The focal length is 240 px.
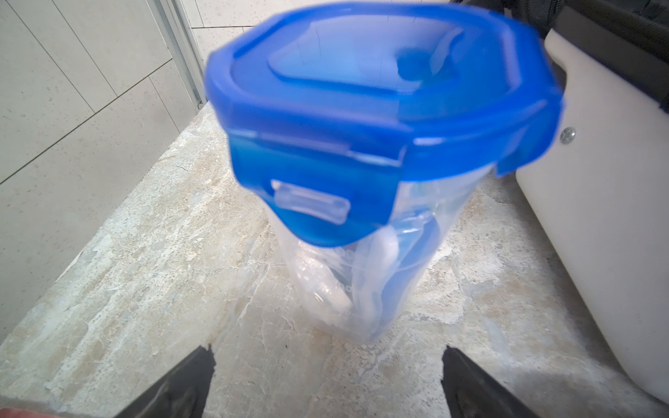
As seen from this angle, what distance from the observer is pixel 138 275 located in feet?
0.62

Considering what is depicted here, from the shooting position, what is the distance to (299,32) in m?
0.08

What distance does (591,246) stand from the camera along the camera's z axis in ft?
0.46

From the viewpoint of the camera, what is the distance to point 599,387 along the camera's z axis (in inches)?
5.29

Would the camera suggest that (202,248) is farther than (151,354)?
Yes

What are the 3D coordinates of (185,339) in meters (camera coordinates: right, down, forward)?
(-0.100, 0.082, 0.156)

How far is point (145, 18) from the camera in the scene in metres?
0.32

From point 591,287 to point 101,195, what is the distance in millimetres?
432

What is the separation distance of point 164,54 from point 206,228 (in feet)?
0.94

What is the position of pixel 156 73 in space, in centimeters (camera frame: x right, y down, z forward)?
(-24.9, -17.6, 33.7)

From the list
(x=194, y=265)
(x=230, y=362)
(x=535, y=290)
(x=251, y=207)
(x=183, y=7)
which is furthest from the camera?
(x=183, y=7)

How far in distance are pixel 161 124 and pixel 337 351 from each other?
37.9 centimetres

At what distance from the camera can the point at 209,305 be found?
0.559 ft

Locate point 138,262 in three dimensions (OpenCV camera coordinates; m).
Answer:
(-0.165, 0.042, 0.196)

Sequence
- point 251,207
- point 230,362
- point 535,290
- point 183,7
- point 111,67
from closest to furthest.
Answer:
point 230,362
point 535,290
point 251,207
point 111,67
point 183,7

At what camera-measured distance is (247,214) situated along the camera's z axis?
225 millimetres

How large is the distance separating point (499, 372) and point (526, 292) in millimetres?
58

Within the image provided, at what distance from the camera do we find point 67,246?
23.2 cm

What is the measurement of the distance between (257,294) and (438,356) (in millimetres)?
126

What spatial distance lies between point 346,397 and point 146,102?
1.314 feet

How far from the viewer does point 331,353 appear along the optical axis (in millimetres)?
148

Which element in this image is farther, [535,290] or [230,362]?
[535,290]

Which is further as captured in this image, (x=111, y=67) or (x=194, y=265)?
(x=111, y=67)
